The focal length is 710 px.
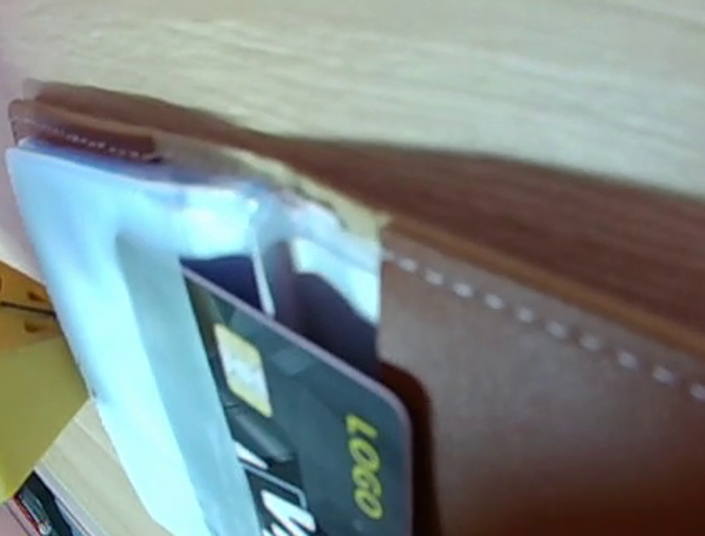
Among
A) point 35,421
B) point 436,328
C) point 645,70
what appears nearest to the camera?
point 645,70

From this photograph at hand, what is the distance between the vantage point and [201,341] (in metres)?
0.092

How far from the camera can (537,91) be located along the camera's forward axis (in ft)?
0.171

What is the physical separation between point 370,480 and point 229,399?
1.00 inches

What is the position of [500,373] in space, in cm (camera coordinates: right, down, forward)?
(1.3, 1.0, 6.3)

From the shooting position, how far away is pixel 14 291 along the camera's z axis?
14.2 centimetres

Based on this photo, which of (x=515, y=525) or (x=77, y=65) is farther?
(x=77, y=65)

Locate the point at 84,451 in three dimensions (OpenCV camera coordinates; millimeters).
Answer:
(-96, 64, 230)

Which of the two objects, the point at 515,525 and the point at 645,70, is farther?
the point at 515,525

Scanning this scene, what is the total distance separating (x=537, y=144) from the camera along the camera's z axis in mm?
55

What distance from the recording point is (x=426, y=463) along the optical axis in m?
0.074

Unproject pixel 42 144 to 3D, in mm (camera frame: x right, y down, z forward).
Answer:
(-54, -22, 112)

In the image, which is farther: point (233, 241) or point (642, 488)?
point (233, 241)

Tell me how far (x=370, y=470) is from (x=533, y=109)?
0.043 metres

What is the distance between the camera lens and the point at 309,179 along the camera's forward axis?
0.076 metres

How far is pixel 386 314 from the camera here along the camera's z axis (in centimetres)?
7.1

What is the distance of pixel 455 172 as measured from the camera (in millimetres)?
62

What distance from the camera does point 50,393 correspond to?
0.133 meters

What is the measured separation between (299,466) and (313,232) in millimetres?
31

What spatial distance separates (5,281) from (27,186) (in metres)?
0.041

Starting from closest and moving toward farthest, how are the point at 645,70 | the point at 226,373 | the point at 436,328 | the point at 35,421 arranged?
the point at 645,70 → the point at 436,328 → the point at 226,373 → the point at 35,421

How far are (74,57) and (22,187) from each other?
0.087ft

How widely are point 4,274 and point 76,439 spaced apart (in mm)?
104
